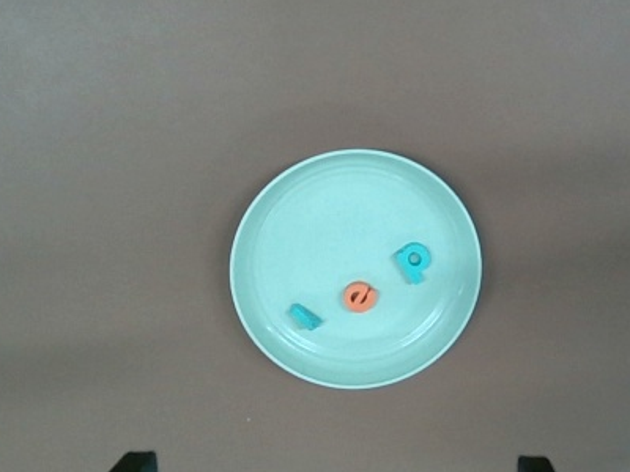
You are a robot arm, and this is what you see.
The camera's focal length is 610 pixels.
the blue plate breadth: 0.198 meters
